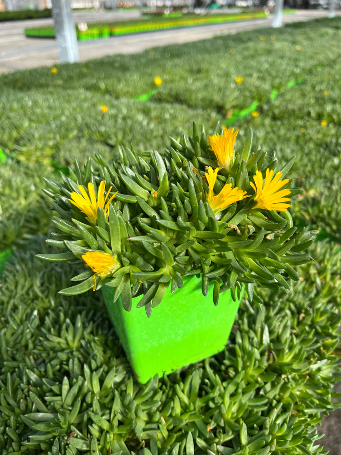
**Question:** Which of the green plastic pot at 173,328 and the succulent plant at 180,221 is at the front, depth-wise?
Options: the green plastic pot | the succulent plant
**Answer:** the succulent plant

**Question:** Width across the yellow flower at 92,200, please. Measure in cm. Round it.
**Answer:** 3 cm

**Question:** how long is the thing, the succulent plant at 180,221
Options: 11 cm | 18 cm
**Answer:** 18 cm

